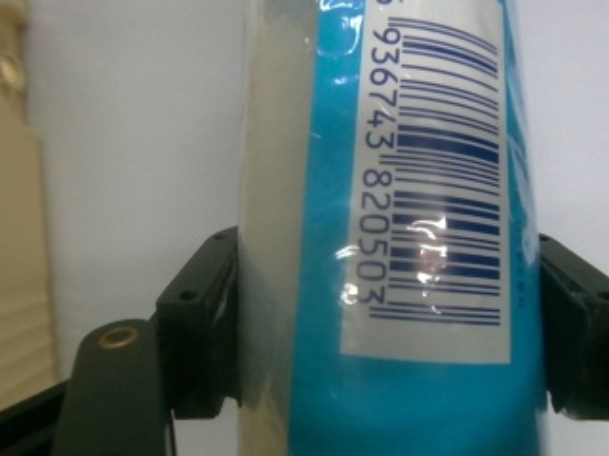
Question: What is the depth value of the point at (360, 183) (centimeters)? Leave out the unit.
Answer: 6.5

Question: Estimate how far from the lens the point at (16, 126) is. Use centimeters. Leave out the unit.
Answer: 17.0

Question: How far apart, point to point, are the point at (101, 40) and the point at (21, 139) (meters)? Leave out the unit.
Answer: 0.055

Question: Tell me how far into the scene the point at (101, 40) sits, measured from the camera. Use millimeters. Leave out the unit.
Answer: 187

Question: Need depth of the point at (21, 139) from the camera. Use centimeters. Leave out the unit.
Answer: 17.4

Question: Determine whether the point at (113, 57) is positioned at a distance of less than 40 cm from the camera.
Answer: Yes.

